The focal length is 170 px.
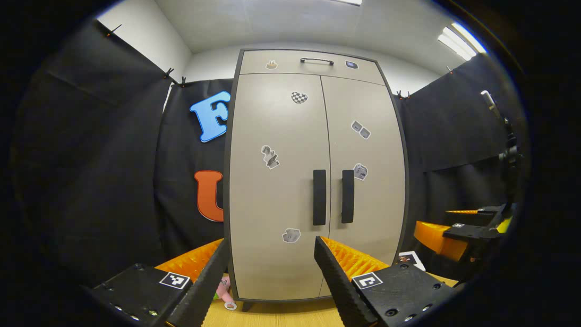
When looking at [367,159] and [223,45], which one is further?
[223,45]

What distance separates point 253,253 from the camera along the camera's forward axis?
35.1 centimetres

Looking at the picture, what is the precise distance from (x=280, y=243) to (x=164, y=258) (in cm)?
74.2

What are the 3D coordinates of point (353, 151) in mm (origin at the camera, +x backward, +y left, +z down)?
(-412, -164, -34)

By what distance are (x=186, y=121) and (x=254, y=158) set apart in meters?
0.706

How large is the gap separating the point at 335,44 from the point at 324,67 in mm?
1631

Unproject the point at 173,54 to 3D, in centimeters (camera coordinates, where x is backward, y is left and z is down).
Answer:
(-102.9, 115.6, -127.9)

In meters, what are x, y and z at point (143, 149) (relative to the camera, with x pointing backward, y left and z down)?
(-0.579, 0.705, -0.083)

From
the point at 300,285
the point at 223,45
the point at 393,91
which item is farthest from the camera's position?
the point at 223,45

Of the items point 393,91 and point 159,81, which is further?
point 393,91

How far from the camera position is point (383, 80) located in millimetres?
464

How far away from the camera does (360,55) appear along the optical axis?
1437 mm

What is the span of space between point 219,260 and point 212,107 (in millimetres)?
954

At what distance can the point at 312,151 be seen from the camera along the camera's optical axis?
40.2 cm

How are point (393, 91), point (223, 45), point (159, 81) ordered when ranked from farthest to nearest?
point (223, 45) > point (393, 91) > point (159, 81)

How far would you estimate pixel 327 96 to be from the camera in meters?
0.429

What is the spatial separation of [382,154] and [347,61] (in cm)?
38.0

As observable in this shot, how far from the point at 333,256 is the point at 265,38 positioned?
6.957ft

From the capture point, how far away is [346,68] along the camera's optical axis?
0.457 meters

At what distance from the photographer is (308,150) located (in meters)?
0.402

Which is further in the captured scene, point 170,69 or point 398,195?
point 170,69

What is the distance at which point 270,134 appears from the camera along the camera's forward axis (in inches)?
15.77

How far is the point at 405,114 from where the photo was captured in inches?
37.85
